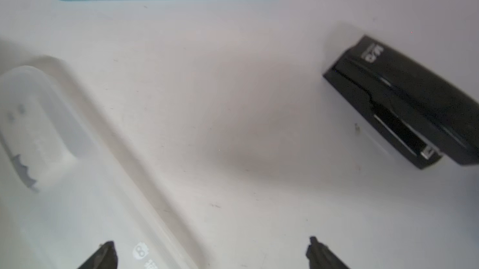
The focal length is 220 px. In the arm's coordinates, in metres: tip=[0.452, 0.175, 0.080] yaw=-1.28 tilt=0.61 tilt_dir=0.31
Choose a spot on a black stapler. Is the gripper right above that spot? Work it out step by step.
Black stapler: pixel (428, 118)
Going straight down, the gripper lands at: (209, 217)
Error right in the image ≈ 0.142 m
Error up in the image ≈ 0.065 m
Image right, in the arm's axes = (cos(yaw), sin(yaw)) = (cos(-1.28), sin(-1.28)) = (0.287, -0.958)
Image up, in the arm's axes = (-sin(yaw), cos(yaw)) = (0.958, 0.287)
Move = error right * image right + error up * image up = 0.142 * (0.287, -0.958) + 0.065 * (0.958, 0.287) = (0.103, -0.117) m
Target = tip + move = (0.452, 0.175) + (0.103, -0.117) = (0.555, 0.058) m
Length of the move = sqrt(0.103^2 + (-0.117)^2) = 0.156 m
Lined up (within 0.02 m)? 0.156 >= 0.02, so no
